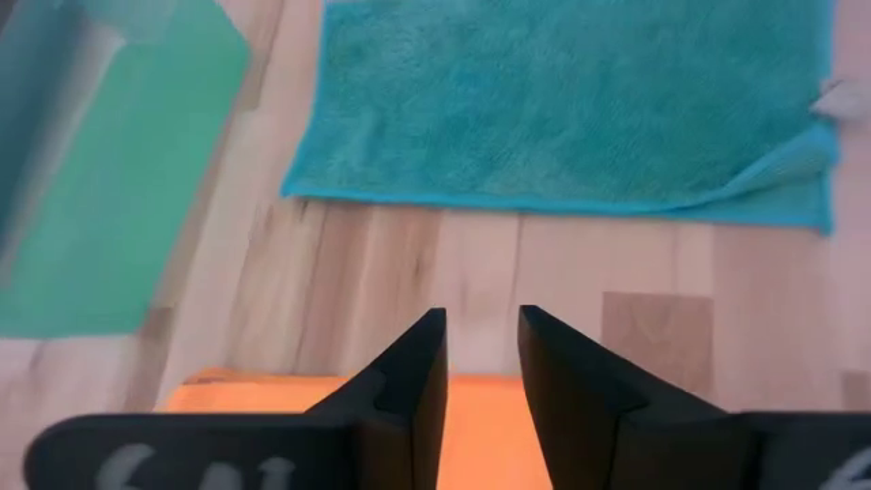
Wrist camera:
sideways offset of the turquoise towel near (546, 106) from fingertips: Right: 0.051m.
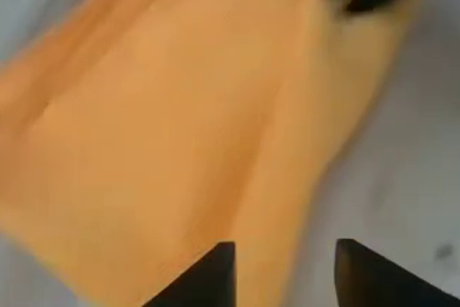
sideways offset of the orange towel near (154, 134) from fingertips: Left: 0.045m.
